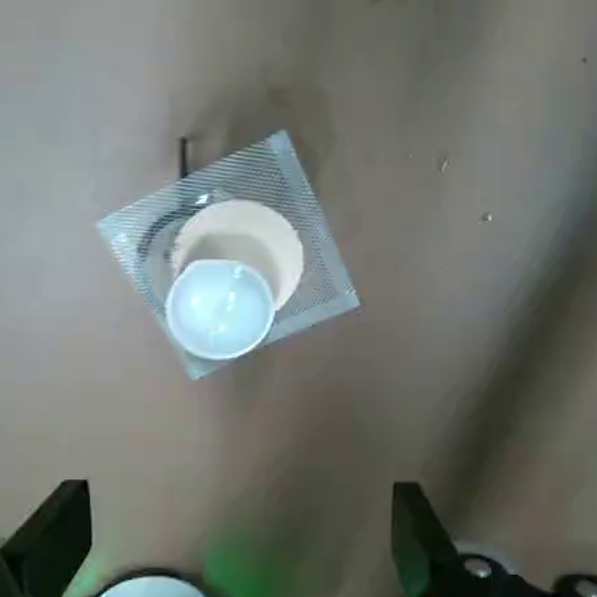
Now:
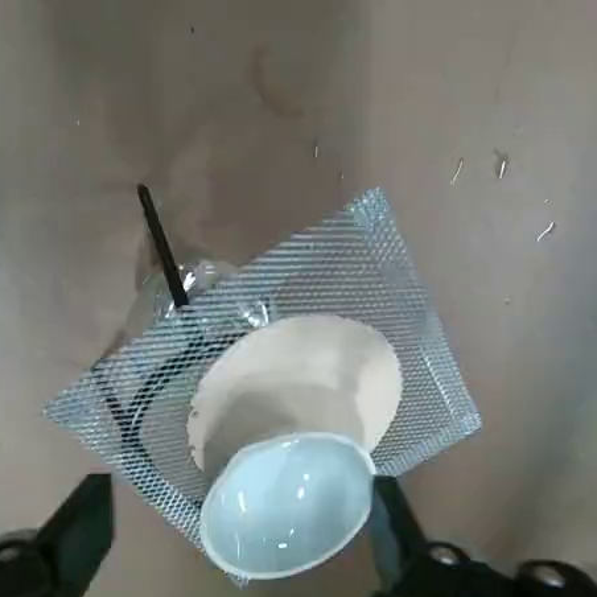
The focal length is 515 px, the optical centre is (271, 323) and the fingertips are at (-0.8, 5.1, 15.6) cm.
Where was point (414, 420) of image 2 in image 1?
[312, 289]
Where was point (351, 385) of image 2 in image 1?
[271, 253]
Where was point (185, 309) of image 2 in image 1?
[177, 183]
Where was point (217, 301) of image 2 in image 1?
[195, 182]
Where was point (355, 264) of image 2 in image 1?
[274, 175]
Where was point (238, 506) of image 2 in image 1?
[189, 300]
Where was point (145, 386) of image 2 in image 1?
[152, 227]
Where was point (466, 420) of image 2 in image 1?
[347, 297]
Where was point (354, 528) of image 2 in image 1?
[258, 338]
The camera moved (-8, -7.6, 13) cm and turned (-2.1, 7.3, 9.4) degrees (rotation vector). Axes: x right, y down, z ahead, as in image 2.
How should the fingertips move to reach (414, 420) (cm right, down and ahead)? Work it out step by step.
Same point in image 1: (312, 289)
Lens distortion: small
Corrected for the turn = (312, 289) rotated by (2.1, -7.3, -9.4) degrees = (239, 269)
Shift in x = 239 − 414 = -175 px
Pixels from centre = 239 − 271 = -32 px
Depth = (focal length × move right − pixels from centre × move ahead) / shift = (515 × (-8) − (-32) × 13) / (-175) = (-4120 − (-416)) / (-175) = -3704 / (-175) = 21.2 cm
Right of the camera = (x − centre x) × depth / focal length = (414 − 271) × 21.2 / 515 = 5.9 cm
Down from the camera = (y − centre y) × depth / focal length = (420 − 323) × 21.2 / 515 = 4.0 cm
Offset = (right, down, depth) − fingertips = (5.9, 4.0, 21.2) − (-0.8, 5.1, 15.6) = (6.7, -1.1, 5.6) cm
Is that point where the fingertips would close? no
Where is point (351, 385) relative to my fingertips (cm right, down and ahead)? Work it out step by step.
Same point in image 1: (271, 253)
Lens distortion: small
Corrected for the turn = (271, 253) rotated by (2.1, -7.3, -9.4) degrees = (192, 239)
Shift in x = 192 − 351 = -159 px
Pixels from centre = 192 − 271 = -79 px
Depth = (focal length × move right − pixels from centre × move ahead) / shift = (515 × (-8) − (-79) × 13) / (-159) = (-4120 − (-1027)) / (-159) = -3093 / (-159) = 19.5 cm
Right of the camera = (x − centre x) × depth / focal length = (351 − 271) × 19.5 / 515 = 3.0 cm
Down from the camera = (y − centre y) × depth / focal length = (385 − 323) × 19.5 / 515 = 2.3 cm
Offset = (right, down, depth) − fingertips = (3.0, 2.3, 19.5) − (-0.8, 5.1, 15.6) = (3.8, -2.8, 3.9) cm
Is that point where the fingertips would close? no
